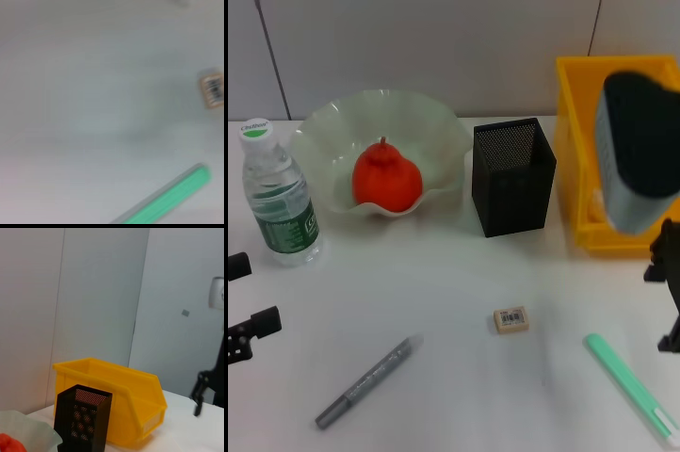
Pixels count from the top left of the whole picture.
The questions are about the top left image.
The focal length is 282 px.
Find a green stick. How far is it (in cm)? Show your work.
Location: (168, 198)
Edge pixels: (156, 191), (169, 211)
Size in the image = sqrt((169 - 156)^2 + (211 - 191)^2) = 24 px
True size ≈ 2.2 cm
Depth = focal length * true size / size in the image = 282 * 2.2 / 24 = 25.9 cm
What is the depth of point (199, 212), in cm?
27.5
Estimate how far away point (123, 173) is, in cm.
27.4
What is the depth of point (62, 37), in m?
0.283
